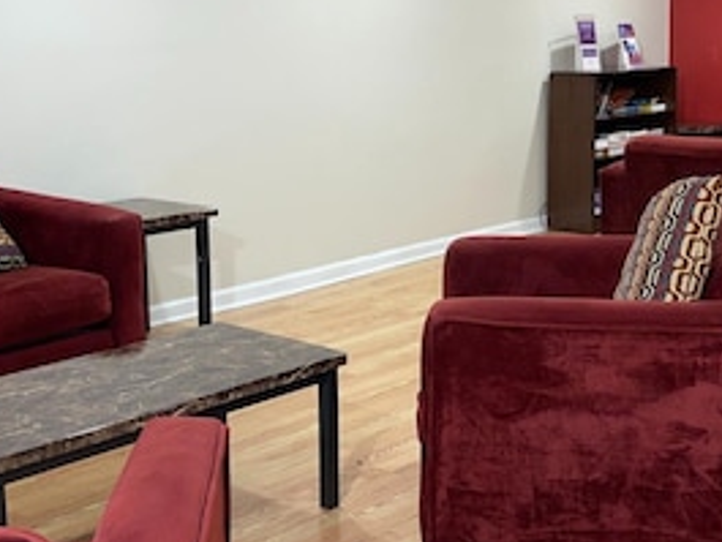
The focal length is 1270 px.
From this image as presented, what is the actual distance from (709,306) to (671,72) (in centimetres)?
521

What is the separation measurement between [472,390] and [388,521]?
0.71 m

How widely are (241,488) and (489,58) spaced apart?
12.4 feet

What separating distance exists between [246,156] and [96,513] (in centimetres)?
251

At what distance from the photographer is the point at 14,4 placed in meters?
4.70

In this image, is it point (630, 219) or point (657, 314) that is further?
point (630, 219)

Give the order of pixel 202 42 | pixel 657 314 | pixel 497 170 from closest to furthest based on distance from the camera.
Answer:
pixel 657 314, pixel 202 42, pixel 497 170

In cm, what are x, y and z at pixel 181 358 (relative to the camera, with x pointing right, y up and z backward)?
(-44, -21, -316)

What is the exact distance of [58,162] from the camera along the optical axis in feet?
16.2

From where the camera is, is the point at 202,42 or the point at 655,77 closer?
the point at 202,42

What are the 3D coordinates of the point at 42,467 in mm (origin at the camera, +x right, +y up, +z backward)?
(-637, -390, -2587)

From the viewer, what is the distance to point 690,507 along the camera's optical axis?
2.74 meters

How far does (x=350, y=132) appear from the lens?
601 cm

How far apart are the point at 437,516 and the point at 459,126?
3997 mm

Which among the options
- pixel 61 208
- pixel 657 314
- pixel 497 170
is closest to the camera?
pixel 657 314

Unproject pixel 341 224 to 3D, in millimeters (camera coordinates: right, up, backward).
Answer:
(-89, 224, -6053)

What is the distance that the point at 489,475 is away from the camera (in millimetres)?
2781

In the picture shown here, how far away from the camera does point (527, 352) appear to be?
8.80 ft

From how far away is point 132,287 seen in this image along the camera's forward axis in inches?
164

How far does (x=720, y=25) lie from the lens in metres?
7.76

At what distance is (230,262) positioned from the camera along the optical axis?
5.57m

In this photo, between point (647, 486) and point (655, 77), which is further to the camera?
point (655, 77)

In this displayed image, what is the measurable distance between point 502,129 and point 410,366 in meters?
2.57
